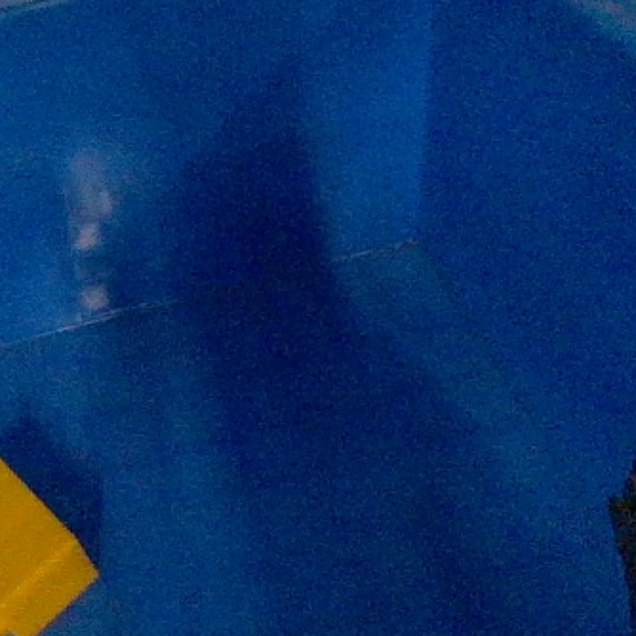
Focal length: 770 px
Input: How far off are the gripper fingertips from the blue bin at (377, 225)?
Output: ~31.4 centimeters
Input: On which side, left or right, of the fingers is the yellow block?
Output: left
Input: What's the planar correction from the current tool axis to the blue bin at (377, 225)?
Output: right 7.4 centimeters and down 8.6 centimeters
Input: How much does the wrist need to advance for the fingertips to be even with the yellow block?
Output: ~11.5 centimeters
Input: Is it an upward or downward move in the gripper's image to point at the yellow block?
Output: down
